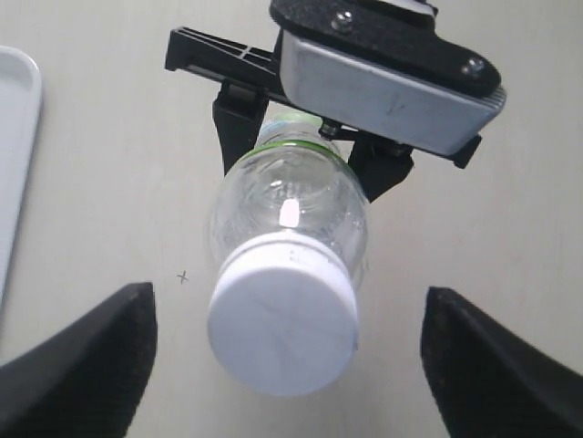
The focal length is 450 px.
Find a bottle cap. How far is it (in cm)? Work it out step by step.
Position in the image: (284, 315)
Edge pixels: (282, 232), (282, 395)
Size in pixels = 395 - 232 = 163 px
Actual size: about 4.7 cm
Distance = focal length * actual size / size in pixels = 450 * 4.7 / 163 = 13.0 cm
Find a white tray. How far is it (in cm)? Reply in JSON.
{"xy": [21, 86], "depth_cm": 34.8}
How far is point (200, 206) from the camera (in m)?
0.363
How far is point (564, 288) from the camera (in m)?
0.359
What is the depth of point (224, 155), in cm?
25.8
